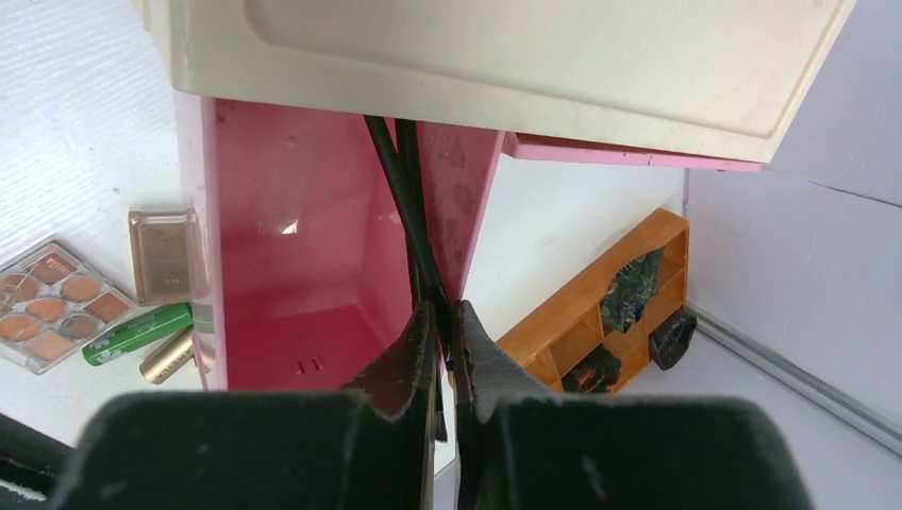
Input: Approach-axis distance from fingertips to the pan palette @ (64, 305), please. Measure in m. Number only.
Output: 0.078
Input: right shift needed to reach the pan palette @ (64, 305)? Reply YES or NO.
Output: NO.
